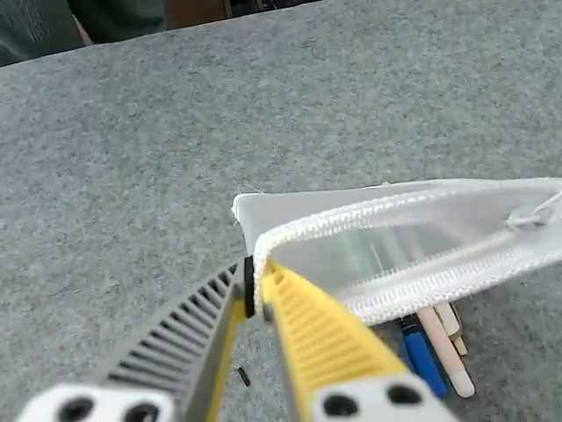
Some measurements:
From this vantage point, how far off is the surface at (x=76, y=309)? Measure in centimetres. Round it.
29 cm
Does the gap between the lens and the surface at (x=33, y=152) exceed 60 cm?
no
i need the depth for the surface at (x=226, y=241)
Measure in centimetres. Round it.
31 cm
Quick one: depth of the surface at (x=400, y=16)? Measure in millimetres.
429 mm
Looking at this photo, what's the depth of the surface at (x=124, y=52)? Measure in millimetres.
420 mm
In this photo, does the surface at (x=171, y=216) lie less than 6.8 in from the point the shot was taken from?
no
